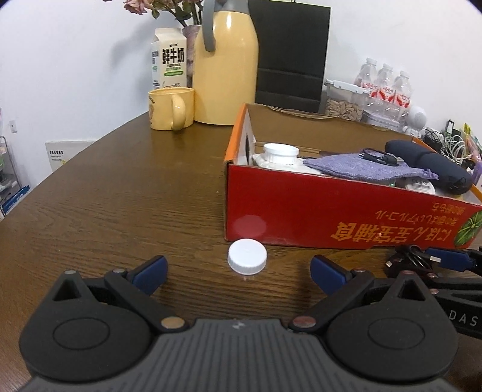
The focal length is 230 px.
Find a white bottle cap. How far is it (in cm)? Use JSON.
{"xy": [246, 253], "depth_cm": 16.6}
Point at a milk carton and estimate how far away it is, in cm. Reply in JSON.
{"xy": [169, 48], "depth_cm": 43.2}
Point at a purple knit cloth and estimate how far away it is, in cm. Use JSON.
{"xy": [350, 166], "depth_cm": 20.1}
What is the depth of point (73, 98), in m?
0.69
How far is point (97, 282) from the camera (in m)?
0.08
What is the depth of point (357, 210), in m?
0.15
